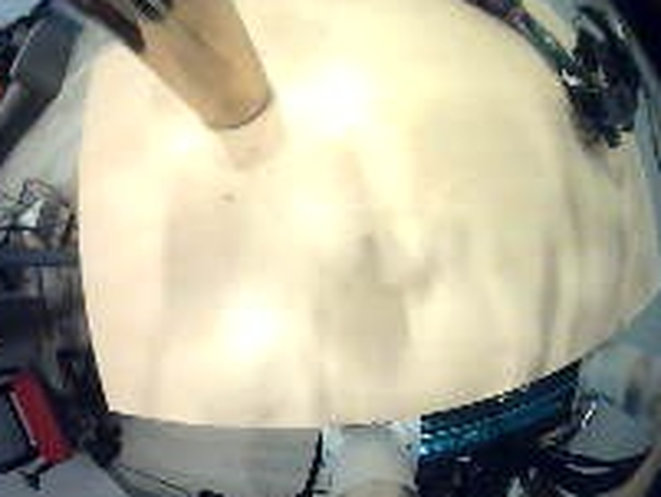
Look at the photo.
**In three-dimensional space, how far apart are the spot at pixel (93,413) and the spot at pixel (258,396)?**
164.0 cm or so.

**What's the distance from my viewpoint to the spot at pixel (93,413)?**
Its depth is about 81.6 cm.

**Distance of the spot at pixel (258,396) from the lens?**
The camera is 25.5 cm from the spot at pixel (258,396).

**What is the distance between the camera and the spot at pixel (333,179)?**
It's about 28.2 cm away.

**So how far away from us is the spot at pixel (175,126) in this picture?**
29.2 cm from the camera.

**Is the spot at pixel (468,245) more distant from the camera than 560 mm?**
No

